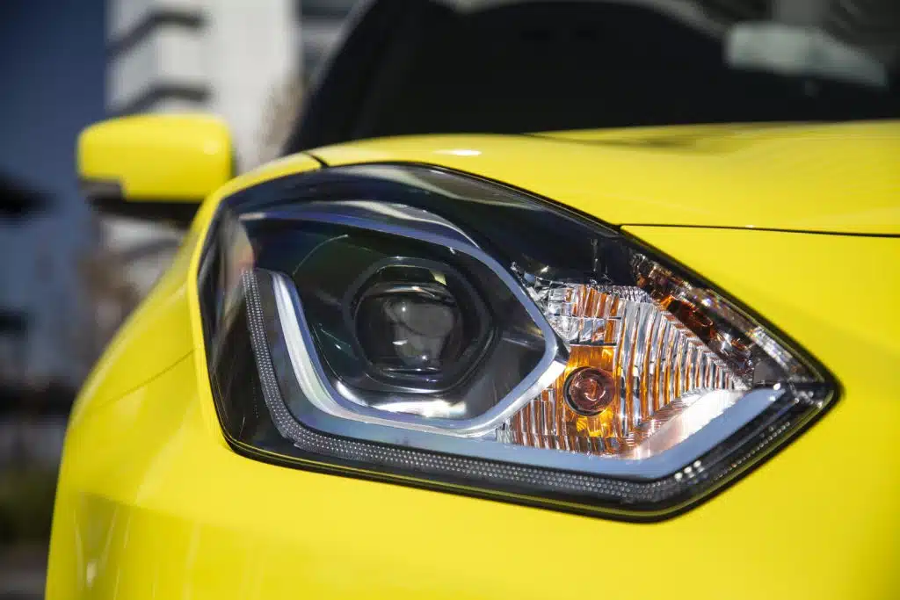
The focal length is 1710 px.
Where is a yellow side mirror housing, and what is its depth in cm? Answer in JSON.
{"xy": [155, 164], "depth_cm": 203.5}
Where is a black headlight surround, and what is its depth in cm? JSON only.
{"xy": [419, 461], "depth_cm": 123.4}
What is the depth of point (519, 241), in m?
1.291
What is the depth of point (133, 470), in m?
1.331
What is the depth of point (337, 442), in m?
1.266
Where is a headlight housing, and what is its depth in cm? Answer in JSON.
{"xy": [482, 344], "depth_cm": 128.6}
